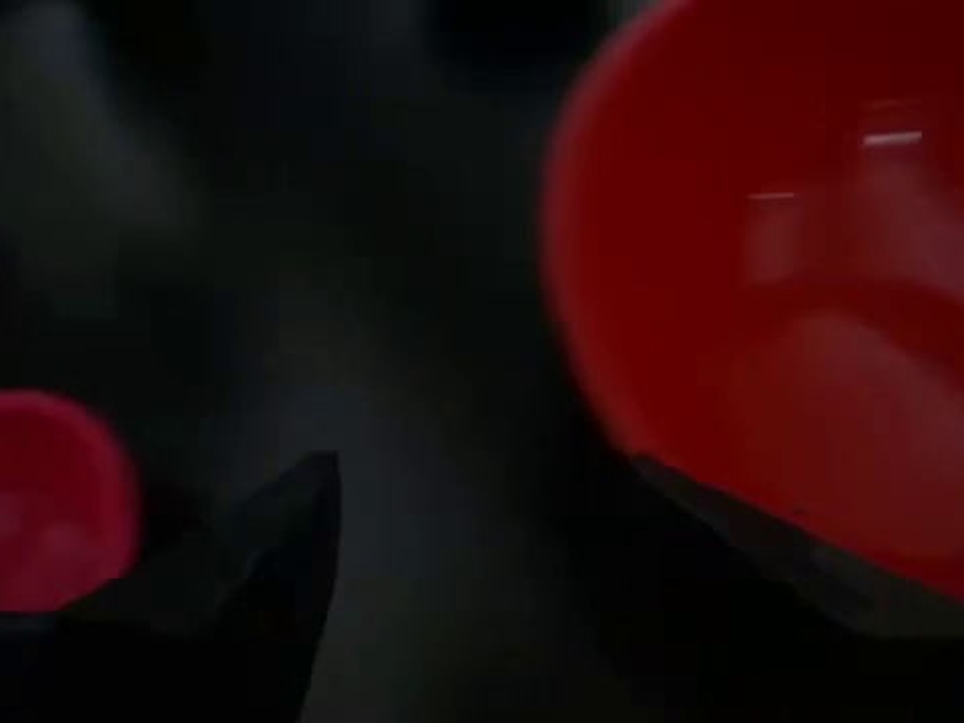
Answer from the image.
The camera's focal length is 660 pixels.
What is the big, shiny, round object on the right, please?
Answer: A red bowl
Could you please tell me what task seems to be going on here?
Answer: A gripper may be handling or approaching round containers, but the photo is too dark to tell exactly what the task is.
What's the camera's distance to the red bowl at column 810, row 302?
Answer: about 0.234 m
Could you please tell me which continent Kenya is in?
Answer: Kenya is in Africa.
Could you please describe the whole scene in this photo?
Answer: The photo is very dark and blurry, with a large, glossy red bowl on the right and a smaller pinkish-red round container partly visible at the left edge. Dark shapes near the bottom look like parts of a gripper, and the background is too dim to make out clearly.
